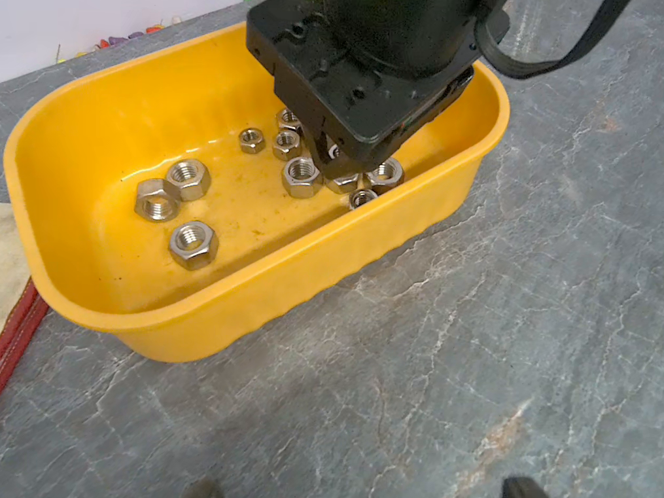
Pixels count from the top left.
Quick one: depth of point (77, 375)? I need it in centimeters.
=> 23.1
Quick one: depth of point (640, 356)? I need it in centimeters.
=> 22.1
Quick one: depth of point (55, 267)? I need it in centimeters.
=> 19.7
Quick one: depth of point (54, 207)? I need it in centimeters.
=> 23.6
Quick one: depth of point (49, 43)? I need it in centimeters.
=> 40.3
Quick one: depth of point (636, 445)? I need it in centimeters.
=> 19.8
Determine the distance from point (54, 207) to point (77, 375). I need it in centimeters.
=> 8.1
